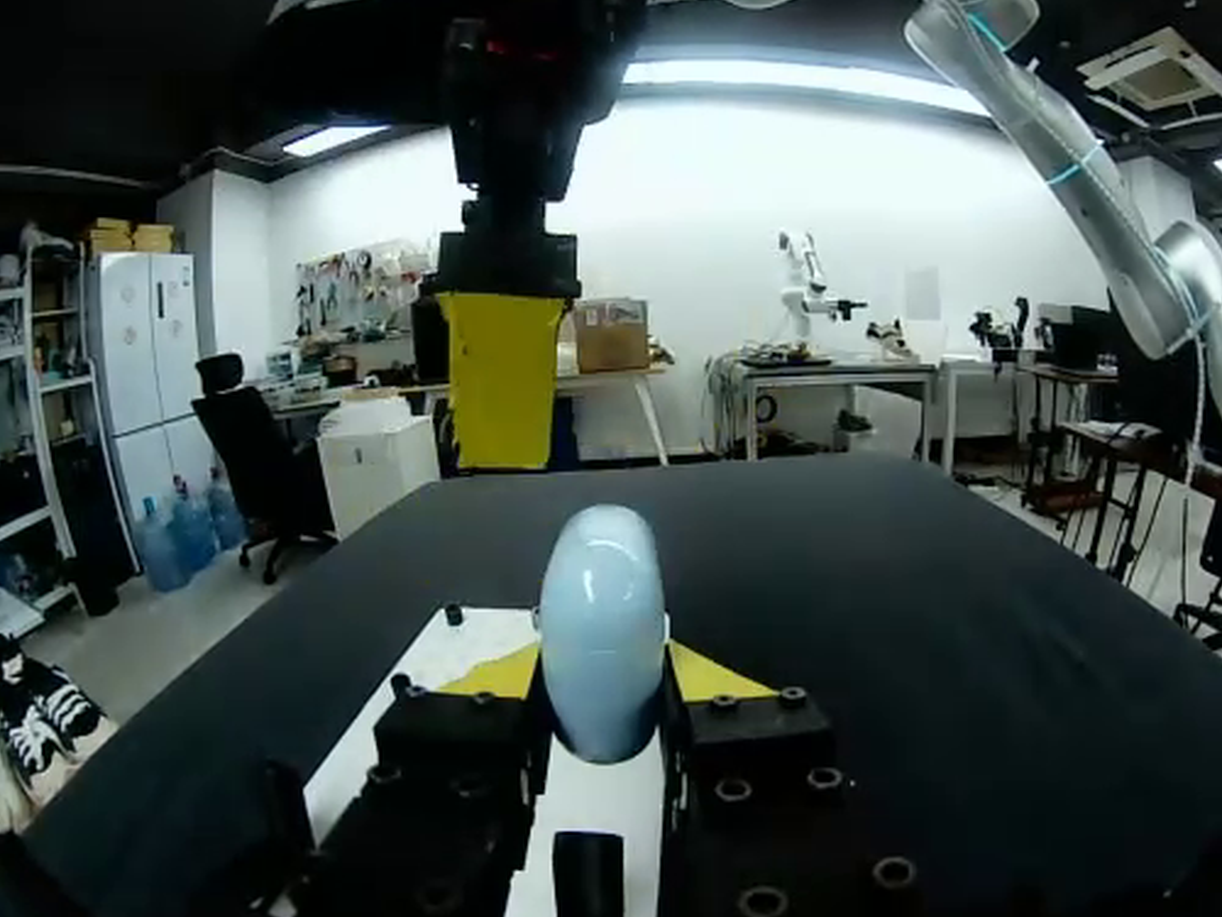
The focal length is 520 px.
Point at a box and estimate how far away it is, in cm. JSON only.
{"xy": [612, 326], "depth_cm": 245.1}
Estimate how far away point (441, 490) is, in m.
0.660
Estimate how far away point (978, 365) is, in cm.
235.3
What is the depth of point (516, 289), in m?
0.097
